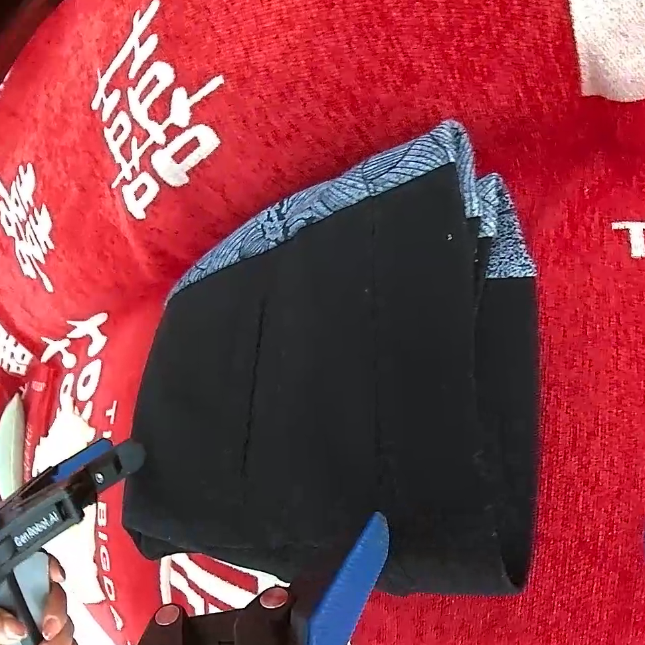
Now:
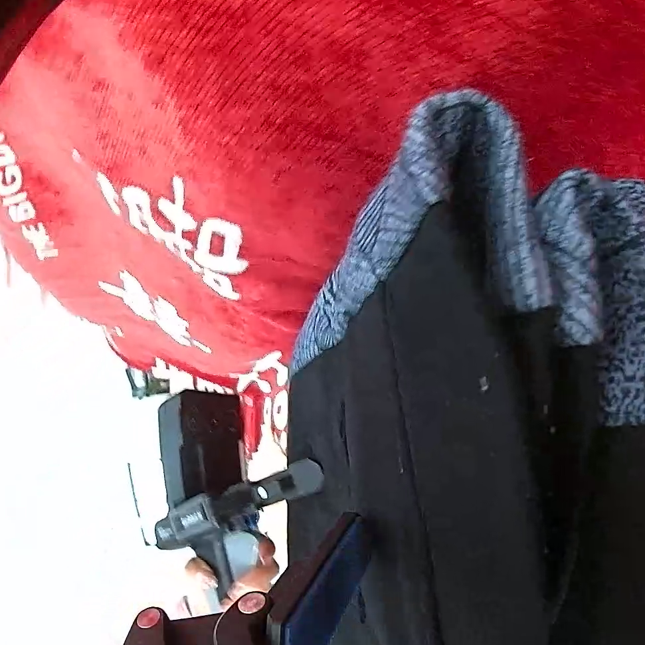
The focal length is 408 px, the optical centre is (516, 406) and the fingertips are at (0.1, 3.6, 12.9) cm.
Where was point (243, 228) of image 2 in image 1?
[221, 143]
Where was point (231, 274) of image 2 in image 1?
[167, 184]
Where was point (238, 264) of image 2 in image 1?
[182, 177]
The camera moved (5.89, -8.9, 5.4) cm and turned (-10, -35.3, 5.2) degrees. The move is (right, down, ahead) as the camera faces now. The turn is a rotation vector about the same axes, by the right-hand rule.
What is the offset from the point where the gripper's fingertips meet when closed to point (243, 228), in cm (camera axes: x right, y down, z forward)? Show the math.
Same point in image 1: (221, 143)
Lens distortion: too large to triangulate
Depth by eye ≈ 15.8 cm
Right of the camera ≈ -13.9 cm
Down from the camera ≈ -9.0 cm
From the fingertips = (right, down, depth) - fingertips = (-13.9, -9.0, 15.8) - (0.1, 3.6, 12.9) = (-14.0, -12.6, 2.9) cm
Would closing now pinch that exact spot? no
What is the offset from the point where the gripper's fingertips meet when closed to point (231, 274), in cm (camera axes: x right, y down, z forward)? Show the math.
Same point in image 1: (167, 184)
Lens distortion: too large to triangulate
Depth by eye ≈ 21.5 cm
Right of the camera ≈ -19.3 cm
Down from the camera ≈ -8.9 cm
From the fingertips = (right, down, depth) - fingertips = (-19.3, -8.9, 21.5) - (0.1, 3.6, 12.9) = (-19.4, -12.5, 8.6) cm
Would closing now pinch that exact spot? no
